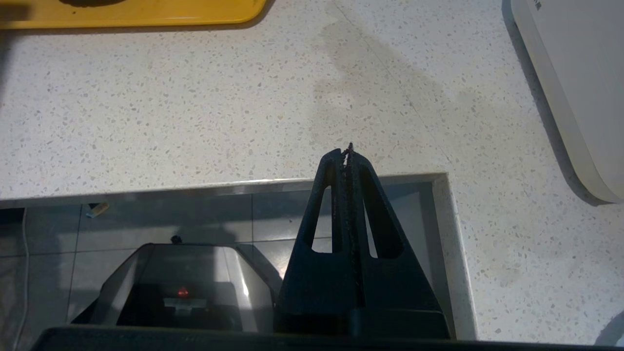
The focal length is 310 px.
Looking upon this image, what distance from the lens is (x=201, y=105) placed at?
289 millimetres

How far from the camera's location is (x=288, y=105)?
289 millimetres

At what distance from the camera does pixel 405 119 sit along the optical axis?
0.289 meters

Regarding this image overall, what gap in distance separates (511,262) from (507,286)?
2.0 centimetres

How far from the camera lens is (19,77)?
29.8 centimetres

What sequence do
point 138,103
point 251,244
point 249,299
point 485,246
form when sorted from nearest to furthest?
point 485,246 → point 138,103 → point 249,299 → point 251,244

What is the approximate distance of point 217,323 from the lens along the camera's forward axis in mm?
809

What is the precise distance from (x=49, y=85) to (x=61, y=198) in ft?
0.373

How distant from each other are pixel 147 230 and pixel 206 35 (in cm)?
100.4

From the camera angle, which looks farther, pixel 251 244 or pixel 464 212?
pixel 251 244

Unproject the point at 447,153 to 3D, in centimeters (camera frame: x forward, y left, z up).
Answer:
(28.3, -12.2, 2.1)

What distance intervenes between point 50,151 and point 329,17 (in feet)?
0.946

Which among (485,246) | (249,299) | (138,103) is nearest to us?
(485,246)

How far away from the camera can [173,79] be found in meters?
0.296

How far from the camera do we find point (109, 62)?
301 millimetres

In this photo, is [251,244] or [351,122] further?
[251,244]

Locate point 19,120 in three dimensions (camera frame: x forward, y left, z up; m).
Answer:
(0.287, 0.273, 0.052)

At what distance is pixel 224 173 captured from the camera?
272 millimetres

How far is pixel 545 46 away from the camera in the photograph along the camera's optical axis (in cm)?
27.4

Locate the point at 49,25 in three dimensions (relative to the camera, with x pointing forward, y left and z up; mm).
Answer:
(308, 262, 150)

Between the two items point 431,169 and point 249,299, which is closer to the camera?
point 431,169

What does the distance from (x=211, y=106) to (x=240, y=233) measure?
2.886 feet

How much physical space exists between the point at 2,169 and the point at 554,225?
0.487 m
